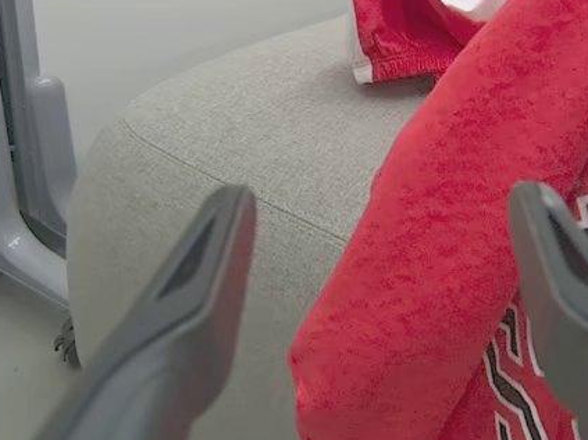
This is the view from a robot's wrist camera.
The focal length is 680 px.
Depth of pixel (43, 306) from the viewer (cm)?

Estimated at 81.3 cm.

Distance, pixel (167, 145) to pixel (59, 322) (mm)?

Best guess: 405 mm.

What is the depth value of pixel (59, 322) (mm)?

It's about 792 mm away.

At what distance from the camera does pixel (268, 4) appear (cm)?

Estimated at 97.6 cm.

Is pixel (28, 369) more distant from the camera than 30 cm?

yes

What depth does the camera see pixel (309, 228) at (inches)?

Somewhere near 15.2 in.

